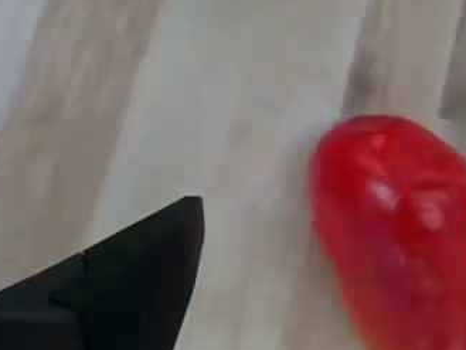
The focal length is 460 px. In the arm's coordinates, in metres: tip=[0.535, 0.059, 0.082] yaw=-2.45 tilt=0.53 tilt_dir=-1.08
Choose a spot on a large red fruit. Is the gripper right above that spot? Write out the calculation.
Large red fruit: at (400, 190)
Going straight down, the gripper lands at: (310, 216)
Gap right in the picture: about 0.026 m
Gap up in the picture: about 0.008 m
Picture right, in the arm's axes = (cos(yaw), sin(yaw)) = (cos(-2.45), sin(-2.45)) = (-0.770, -0.638)
Picture up, in the arm's axes = (-sin(yaw), cos(yaw)) = (0.638, -0.770)
Move = gap right * picture right + gap up * picture up = 0.026 * (-0.770, -0.638) + 0.008 * (0.638, -0.770) = (-0.015, -0.023) m
New position = tip + move = (0.535, 0.059) + (-0.015, -0.023) = (0.520, 0.036) m
Length of the move = sqrt((-0.015)^2 + (-0.023)^2) = 0.027 m
Lined up (within 0.02 m)? 0.027 >= 0.02, so no
